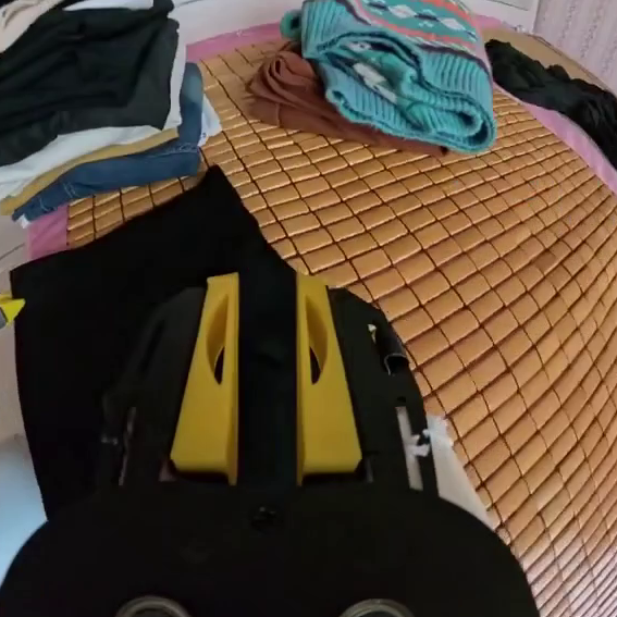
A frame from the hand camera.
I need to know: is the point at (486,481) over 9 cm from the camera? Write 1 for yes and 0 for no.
1
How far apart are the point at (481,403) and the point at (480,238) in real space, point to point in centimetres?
The estimated distance from the point at (480,238) to the point at (481,403) is 18.0 cm.
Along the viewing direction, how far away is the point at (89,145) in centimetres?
Seen from the camera, the point at (89,145) lies at a depth of 23.1 cm.
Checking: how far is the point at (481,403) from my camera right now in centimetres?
The estimated depth of the point at (481,403) from the camera is 24.9 cm.
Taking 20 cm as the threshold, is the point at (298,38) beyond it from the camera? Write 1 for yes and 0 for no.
1
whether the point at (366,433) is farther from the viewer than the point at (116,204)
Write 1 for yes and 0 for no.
0
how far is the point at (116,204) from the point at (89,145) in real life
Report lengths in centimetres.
Straight-line distance, the point at (89,145) to the point at (116,204): 8.7 cm.
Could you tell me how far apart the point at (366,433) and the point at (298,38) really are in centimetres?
Between the point at (366,433) and the point at (298,38), the distance is 40.4 cm.
